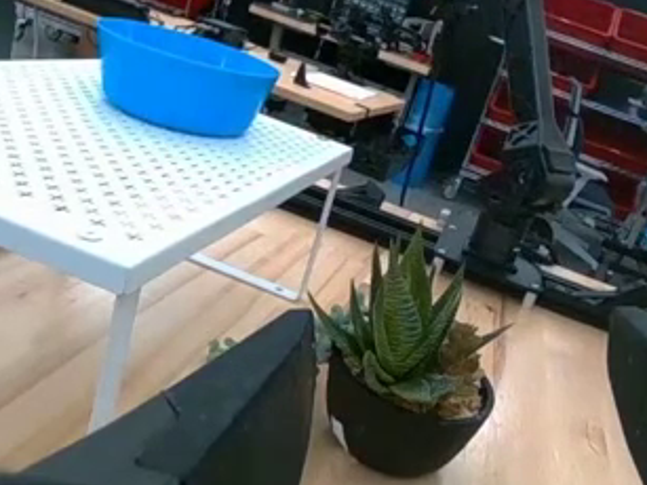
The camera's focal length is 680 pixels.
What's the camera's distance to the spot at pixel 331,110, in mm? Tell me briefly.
It's 1924 millimeters away.
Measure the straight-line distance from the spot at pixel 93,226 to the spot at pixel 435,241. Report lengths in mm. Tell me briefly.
Looks like 569 millimeters.
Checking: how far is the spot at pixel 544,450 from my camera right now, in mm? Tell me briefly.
About 471 millimeters.
